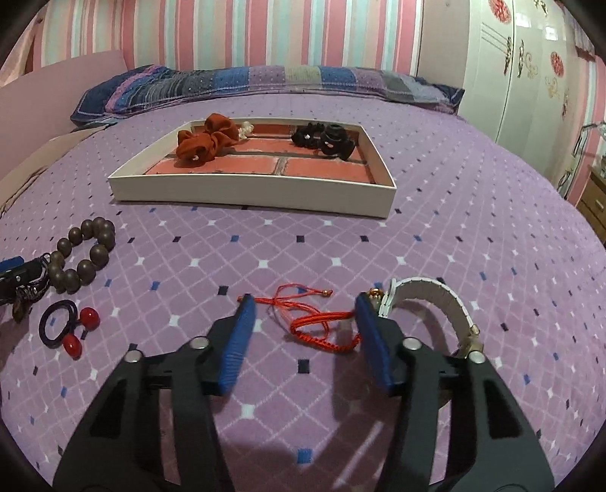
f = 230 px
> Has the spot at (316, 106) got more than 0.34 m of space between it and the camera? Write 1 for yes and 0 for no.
1
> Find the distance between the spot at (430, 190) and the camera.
0.272 m.
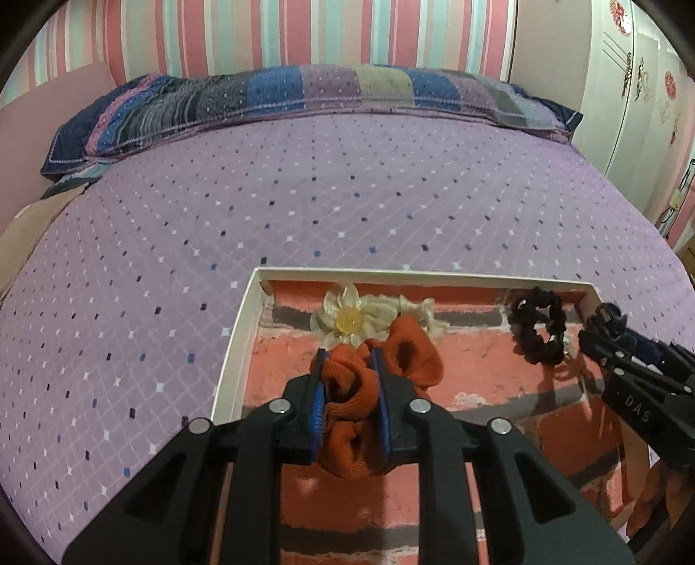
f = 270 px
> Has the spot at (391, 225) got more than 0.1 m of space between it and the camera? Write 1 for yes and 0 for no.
1
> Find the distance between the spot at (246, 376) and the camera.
0.165 m.
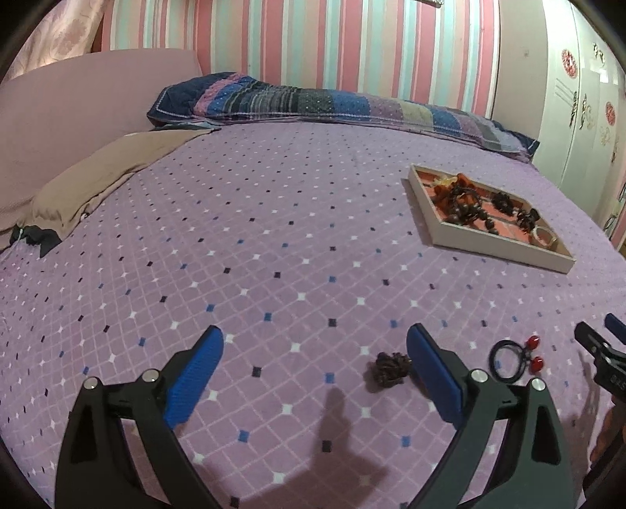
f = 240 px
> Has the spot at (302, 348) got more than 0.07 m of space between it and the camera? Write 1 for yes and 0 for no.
1
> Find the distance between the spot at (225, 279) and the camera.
0.227 m.
